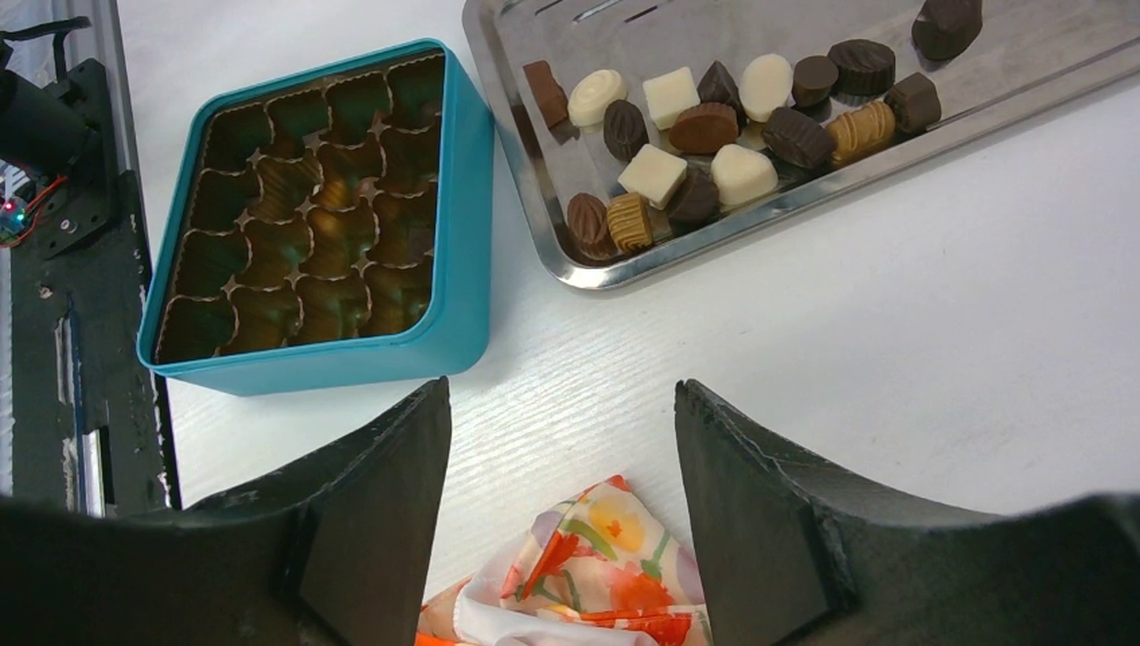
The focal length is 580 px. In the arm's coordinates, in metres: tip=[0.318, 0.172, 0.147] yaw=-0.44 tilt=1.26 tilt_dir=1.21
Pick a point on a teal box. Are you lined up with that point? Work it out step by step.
Teal box: pixel (299, 306)
Going straight down, the gripper lands at: (639, 461)
Error right in the image ≈ -0.192 m
Error up in the image ≈ 0.092 m
Image right, in the arm's axes = (cos(yaw), sin(yaw)) = (cos(-0.44), sin(-0.44)) = (0.905, -0.426)
Image up, in the arm's axes = (-sin(yaw), cos(yaw)) = (0.426, 0.905)
Move = error right × image right + error up × image up = -0.192 × (0.905, -0.426) + 0.092 × (0.426, 0.905) = (-0.135, 0.165) m
New position = tip + move = (0.318, 0.172) + (-0.135, 0.165) = (0.183, 0.337) m
Distance to move = √((-0.135)² + 0.165²) = 0.213 m
Lined up (within 0.02 m)? 0.213 ≥ 0.02, so no
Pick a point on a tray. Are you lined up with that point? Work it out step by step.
Tray: pixel (1054, 47)
Going straight down, the gripper lands at: (639, 461)
Error right in the image ≈ 0.216 m
Error up in the image ≈ 0.191 m
Image right, in the arm's axes = (cos(yaw), sin(yaw)) = (cos(-0.44), sin(-0.44)) = (0.905, -0.426)
Image up, in the arm's axes = (-sin(yaw), cos(yaw)) = (0.426, 0.905)
Move = error right × image right + error up × image up = 0.216 × (0.905, -0.426) + 0.191 × (0.426, 0.905) = (0.277, 0.081) m
New position = tip + move = (0.318, 0.172) + (0.277, 0.081) = (0.595, 0.253) m
Distance to move = √(0.277² + 0.081²) = 0.289 m
Lined up (within 0.02 m)? 0.289 ≥ 0.02, so no
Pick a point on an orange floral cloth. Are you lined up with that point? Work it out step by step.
Orange floral cloth: pixel (604, 572)
Going straight down, the gripper lands at: (639, 461)
Error right in the image ≈ -0.016 m
Error up in the image ≈ -0.048 m
Image right, in the arm's axes = (cos(yaw), sin(yaw)) = (cos(-0.44), sin(-0.44)) = (0.905, -0.426)
Image up, in the arm's axes = (-sin(yaw), cos(yaw)) = (0.426, 0.905)
Move = error right × image right + error up × image up = -0.016 × (0.905, -0.426) + (-0.048) × (0.426, 0.905) = (-0.035, -0.037) m
New position = tip + move = (0.318, 0.172) + (-0.035, -0.037) = (0.283, 0.135) m
Distance to move = √((-0.035)² + (-0.037)²) = 0.051 m
Lined up (within 0.02 m)? 0.051 ≥ 0.02, so no
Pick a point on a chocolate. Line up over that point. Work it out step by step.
Chocolate: pixel (861, 57)
Going straight down, the gripper lands at: (639, 461)
Error right in the image ≈ 0.126 m
Error up in the image ≈ 0.197 m
Image right, in the arm's axes = (cos(yaw), sin(yaw)) = (cos(-0.44), sin(-0.44)) = (0.905, -0.426)
Image up, in the arm's axes = (-sin(yaw), cos(yaw)) = (0.426, 0.905)
Move = error right × image right + error up × image up = 0.126 × (0.905, -0.426) + 0.197 × (0.426, 0.905) = (0.198, 0.125) m
New position = tip + move = (0.318, 0.172) + (0.198, 0.125) = (0.516, 0.297) m
Distance to move = √(0.198² + 0.125²) = 0.234 m
Already lined up (within 0.02 m)? 0.234 ≥ 0.02, so no
